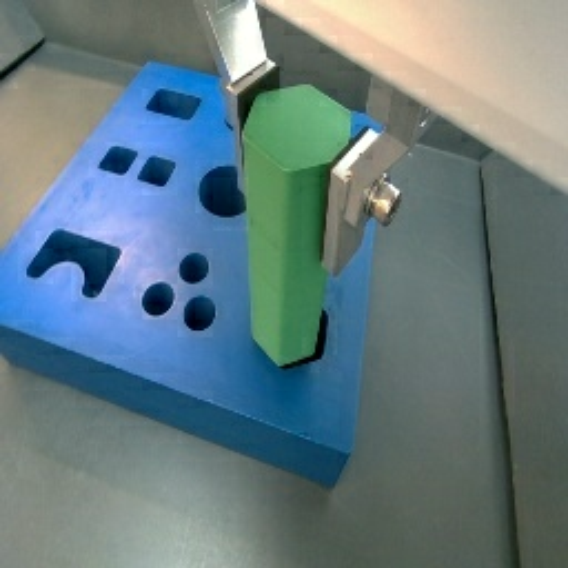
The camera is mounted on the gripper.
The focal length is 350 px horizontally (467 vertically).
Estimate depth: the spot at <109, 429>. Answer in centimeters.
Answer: 22.1 cm
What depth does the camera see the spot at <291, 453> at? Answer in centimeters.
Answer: 19.4 cm
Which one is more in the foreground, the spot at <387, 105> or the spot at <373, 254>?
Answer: the spot at <387, 105>
